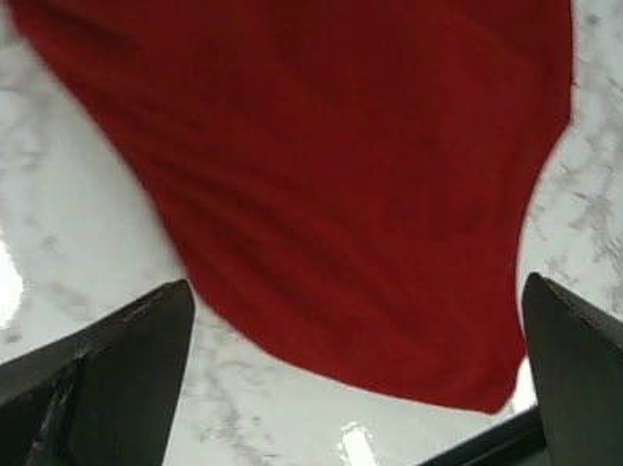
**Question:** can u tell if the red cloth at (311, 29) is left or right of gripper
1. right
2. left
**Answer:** 2

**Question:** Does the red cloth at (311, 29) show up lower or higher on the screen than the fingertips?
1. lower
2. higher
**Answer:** 2

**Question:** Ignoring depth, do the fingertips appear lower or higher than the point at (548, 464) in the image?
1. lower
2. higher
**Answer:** 2

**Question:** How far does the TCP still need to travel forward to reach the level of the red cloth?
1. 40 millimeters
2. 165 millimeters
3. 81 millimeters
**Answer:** 2

